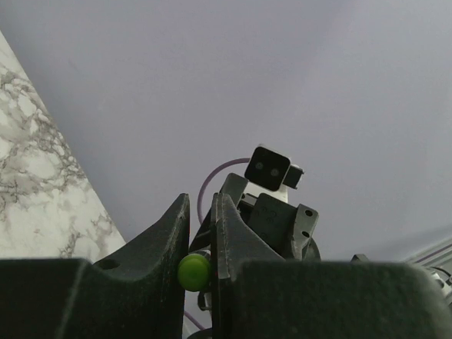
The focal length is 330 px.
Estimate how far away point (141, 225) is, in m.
0.765
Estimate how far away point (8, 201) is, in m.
0.414
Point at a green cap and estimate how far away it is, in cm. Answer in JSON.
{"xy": [194, 274], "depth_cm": 10.0}
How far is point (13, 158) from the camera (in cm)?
46.6
